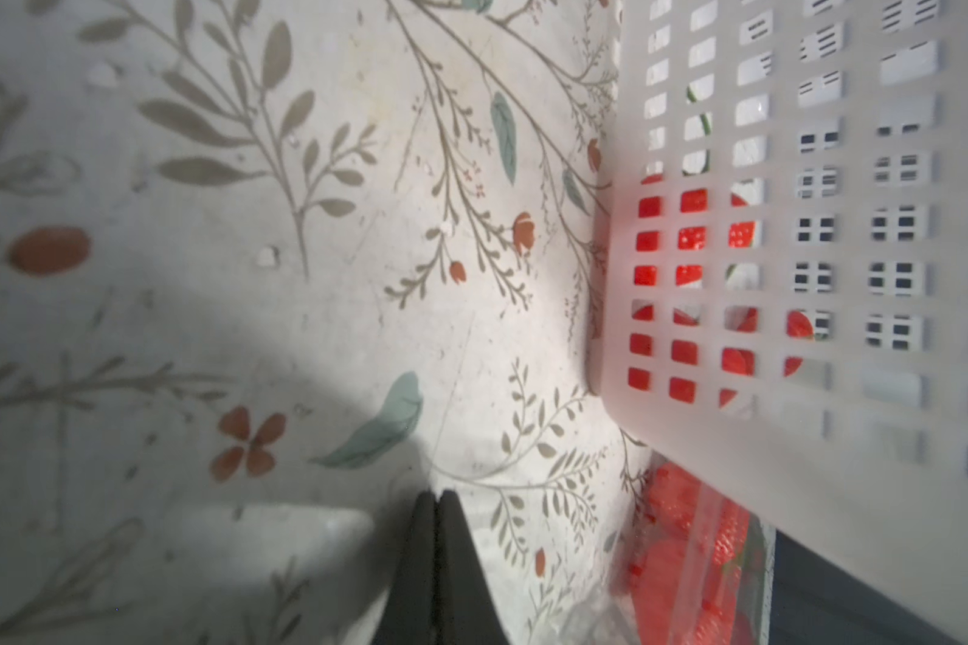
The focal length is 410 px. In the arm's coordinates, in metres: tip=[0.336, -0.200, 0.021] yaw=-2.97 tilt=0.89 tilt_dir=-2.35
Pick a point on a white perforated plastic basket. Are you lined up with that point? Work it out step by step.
White perforated plastic basket: at (879, 469)
Going straight down, the gripper lands at: (422, 504)
Gap right in the image: about 0.056 m
Gap up in the image: about 0.014 m
Image right, in the arm's axes = (cos(yaw), sin(yaw)) = (cos(-2.97), sin(-2.97)) = (-0.985, -0.171)
Image up, in the arm's axes = (-sin(yaw), cos(yaw)) = (0.171, -0.985)
Move = gap right * image right + gap up * image up = 0.056 * (-0.985, -0.171) + 0.014 * (0.171, -0.985) = (-0.053, -0.023) m
New position = tip + move = (0.336, -0.200) + (-0.053, -0.023) = (0.283, -0.223) m
Length of the move = sqrt((-0.053)^2 + (-0.023)^2) = 0.058 m
Lined up (within 0.02 m)? 0.058 >= 0.02, so no
